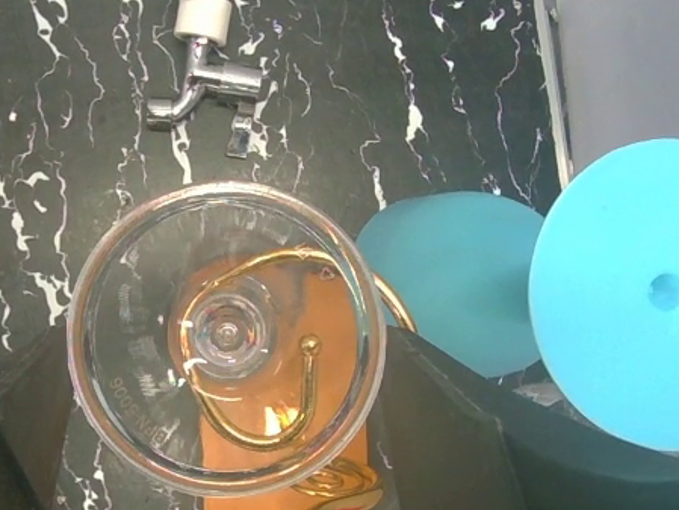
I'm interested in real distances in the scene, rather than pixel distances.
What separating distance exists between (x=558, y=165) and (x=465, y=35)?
0.126m

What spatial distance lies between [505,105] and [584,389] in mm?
404

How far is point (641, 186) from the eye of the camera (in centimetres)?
17.2

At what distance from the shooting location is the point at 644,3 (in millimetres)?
483

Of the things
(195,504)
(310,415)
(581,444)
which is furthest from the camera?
(195,504)

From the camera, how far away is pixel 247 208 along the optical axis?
0.152 m

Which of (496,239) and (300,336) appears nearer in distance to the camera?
(300,336)

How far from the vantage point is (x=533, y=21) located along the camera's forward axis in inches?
21.32

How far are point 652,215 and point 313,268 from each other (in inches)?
3.30

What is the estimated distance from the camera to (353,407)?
15.7cm

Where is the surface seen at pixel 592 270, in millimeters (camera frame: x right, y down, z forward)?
(60, 4, 170)

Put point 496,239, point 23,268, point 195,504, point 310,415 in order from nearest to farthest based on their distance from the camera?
point 310,415 → point 496,239 → point 23,268 → point 195,504

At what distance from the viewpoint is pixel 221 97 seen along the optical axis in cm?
47.0

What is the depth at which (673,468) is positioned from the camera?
0.072m

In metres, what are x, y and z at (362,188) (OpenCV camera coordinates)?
(0.015, -0.050, 0.507)

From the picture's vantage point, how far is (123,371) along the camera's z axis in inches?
5.55

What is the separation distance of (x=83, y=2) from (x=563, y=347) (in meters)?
0.429

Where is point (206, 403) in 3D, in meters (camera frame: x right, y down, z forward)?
(-0.032, 0.035, 0.151)

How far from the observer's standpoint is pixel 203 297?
152 mm

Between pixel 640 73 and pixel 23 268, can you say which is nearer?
pixel 23 268

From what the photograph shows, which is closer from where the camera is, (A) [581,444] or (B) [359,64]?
(A) [581,444]

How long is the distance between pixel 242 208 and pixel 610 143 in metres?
0.455

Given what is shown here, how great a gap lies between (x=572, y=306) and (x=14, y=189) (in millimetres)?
404
